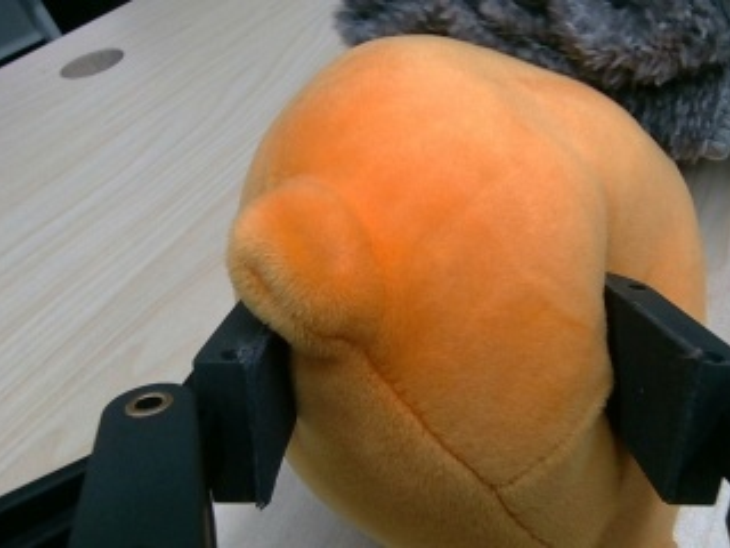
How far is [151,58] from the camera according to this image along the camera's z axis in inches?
15.52

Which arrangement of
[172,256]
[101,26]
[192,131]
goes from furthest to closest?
1. [101,26]
2. [192,131]
3. [172,256]

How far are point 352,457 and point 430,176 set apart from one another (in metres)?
0.046

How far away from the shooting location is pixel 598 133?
0.299ft

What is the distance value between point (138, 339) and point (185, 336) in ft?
0.066

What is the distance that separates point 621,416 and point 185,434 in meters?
0.067

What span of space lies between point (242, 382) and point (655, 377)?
0.197ft

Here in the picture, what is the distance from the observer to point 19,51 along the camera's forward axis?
176.0 cm

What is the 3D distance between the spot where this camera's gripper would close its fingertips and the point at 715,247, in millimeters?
138

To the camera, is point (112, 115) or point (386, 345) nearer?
point (386, 345)

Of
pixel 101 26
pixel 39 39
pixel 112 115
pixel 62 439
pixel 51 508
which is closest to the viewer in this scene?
pixel 51 508

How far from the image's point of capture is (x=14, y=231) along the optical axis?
26.8 cm

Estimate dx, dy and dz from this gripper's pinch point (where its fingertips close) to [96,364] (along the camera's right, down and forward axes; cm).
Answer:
(-12.2, 2.7, 8.7)

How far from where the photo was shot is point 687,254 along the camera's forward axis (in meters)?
0.104

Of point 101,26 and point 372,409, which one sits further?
point 101,26

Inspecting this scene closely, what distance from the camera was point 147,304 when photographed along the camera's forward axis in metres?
0.216

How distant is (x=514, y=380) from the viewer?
0.071 meters

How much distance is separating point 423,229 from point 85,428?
16.3 cm

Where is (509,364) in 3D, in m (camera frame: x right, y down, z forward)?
(0.021, 0.013, 0.071)

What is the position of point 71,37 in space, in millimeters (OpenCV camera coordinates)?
(-257, -209, 455)

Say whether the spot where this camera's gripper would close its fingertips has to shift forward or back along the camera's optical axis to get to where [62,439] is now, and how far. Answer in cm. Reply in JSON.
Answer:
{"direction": "forward", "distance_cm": 6.7}

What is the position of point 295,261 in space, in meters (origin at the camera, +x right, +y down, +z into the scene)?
(-0.009, -0.002, 0.070)

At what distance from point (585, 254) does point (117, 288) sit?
208 millimetres

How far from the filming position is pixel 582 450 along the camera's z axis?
0.075 meters

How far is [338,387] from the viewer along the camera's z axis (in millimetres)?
76

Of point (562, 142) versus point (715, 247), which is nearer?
point (562, 142)

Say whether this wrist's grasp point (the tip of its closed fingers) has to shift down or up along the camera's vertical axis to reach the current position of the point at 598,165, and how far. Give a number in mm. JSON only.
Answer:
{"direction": "up", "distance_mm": 27}
